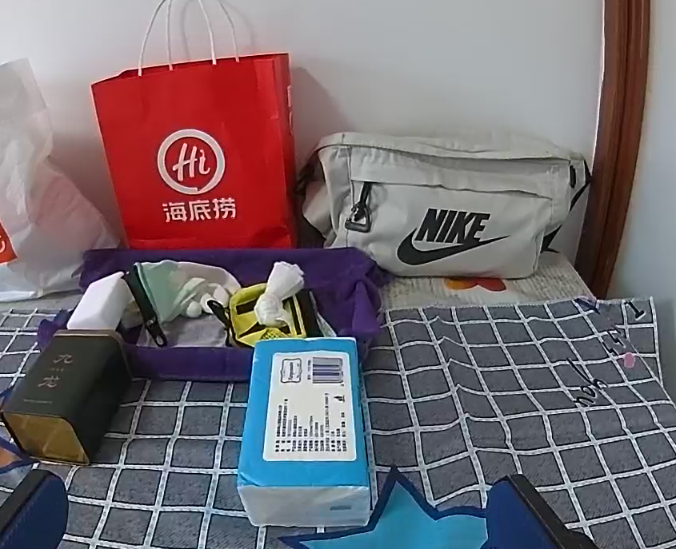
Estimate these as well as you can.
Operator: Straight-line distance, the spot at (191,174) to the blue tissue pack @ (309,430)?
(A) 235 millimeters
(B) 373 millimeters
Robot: (B) 373 millimeters
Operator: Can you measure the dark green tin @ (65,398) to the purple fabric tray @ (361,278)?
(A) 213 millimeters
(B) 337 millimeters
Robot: (B) 337 millimeters
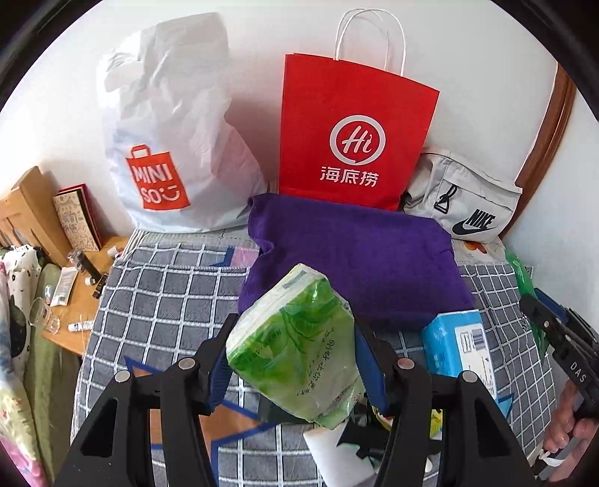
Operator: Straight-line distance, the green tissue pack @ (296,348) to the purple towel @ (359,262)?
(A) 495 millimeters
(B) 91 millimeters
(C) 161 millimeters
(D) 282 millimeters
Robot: (D) 282 millimeters
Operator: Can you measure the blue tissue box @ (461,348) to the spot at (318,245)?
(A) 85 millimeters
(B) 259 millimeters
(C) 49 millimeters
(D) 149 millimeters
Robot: (B) 259 millimeters
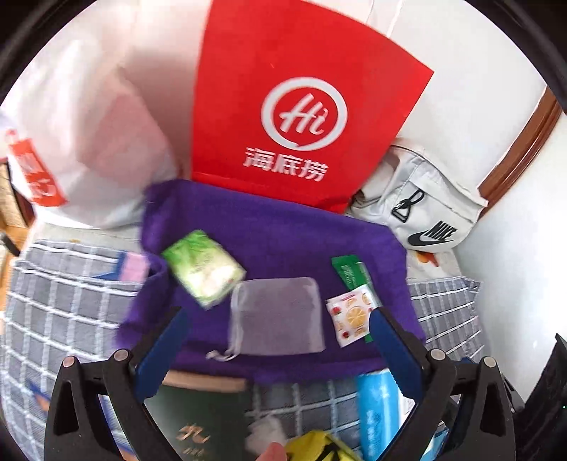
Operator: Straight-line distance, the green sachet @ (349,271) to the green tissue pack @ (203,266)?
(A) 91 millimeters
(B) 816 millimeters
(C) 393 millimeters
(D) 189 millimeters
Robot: (D) 189 millimeters
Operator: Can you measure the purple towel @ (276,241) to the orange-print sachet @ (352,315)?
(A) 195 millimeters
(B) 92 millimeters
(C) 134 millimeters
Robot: (C) 134 millimeters
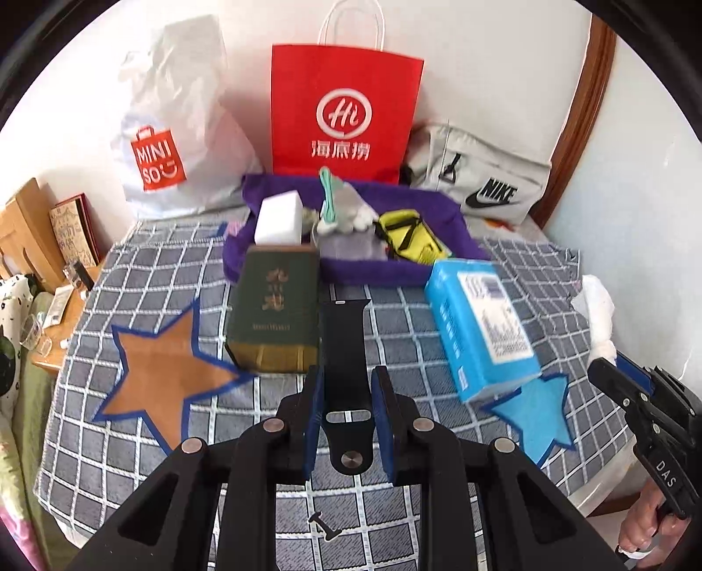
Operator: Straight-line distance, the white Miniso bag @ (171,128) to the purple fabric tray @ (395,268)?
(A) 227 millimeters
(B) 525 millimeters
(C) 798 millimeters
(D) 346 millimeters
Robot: (D) 346 millimeters
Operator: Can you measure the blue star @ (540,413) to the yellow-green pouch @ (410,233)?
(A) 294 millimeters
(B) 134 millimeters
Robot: (A) 294 millimeters
